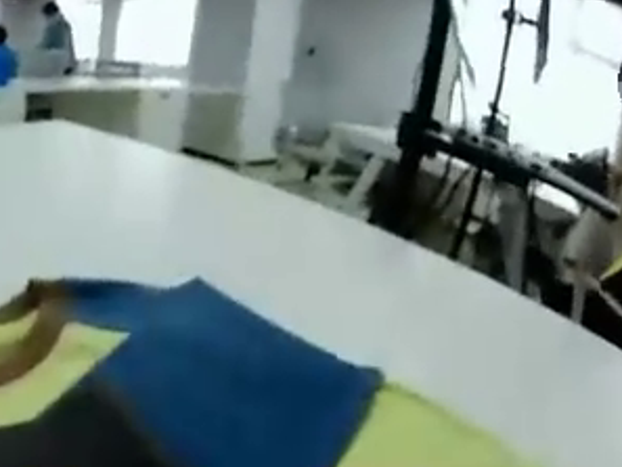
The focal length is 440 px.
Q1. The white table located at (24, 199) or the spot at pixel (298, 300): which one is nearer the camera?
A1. spot at pixel (298, 300)

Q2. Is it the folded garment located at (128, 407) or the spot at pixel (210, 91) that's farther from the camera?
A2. spot at pixel (210, 91)

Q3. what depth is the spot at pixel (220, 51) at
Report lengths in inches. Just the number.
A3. 150.7

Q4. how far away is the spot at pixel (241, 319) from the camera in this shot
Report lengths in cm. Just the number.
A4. 28.2

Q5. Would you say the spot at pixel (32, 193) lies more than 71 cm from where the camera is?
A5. No

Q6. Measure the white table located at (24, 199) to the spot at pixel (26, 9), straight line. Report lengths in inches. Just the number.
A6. 257.1

